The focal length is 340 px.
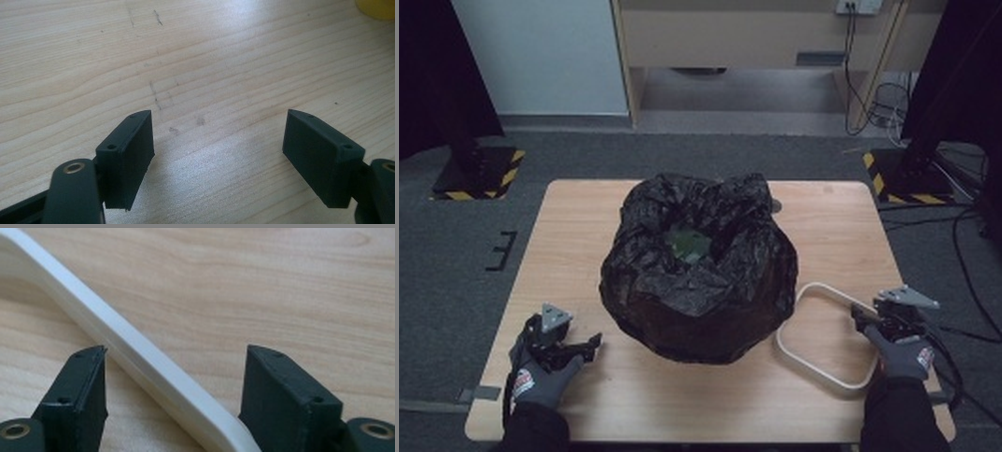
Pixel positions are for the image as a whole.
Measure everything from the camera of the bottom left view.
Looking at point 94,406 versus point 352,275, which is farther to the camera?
point 352,275

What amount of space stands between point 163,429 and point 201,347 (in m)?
0.04

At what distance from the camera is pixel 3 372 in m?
0.12

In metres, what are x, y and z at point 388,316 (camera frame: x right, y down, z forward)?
(0.086, -0.010, 0.168)

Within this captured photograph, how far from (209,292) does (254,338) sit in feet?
0.10

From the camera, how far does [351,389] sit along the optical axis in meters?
0.14

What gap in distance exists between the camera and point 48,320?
0.460 feet

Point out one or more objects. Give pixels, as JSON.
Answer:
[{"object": "white hoop", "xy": [130, 354]}]

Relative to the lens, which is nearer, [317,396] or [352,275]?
[317,396]

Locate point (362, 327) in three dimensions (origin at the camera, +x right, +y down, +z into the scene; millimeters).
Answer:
(72, -5, 162)

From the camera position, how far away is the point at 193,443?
0.392 feet

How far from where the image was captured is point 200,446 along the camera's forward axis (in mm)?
119

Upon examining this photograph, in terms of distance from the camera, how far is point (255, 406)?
0.306 feet

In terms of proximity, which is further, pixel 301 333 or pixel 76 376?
pixel 301 333

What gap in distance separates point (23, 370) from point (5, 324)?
2.6 centimetres

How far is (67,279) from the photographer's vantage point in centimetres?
12.1

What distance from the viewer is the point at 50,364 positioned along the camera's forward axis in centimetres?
12.8
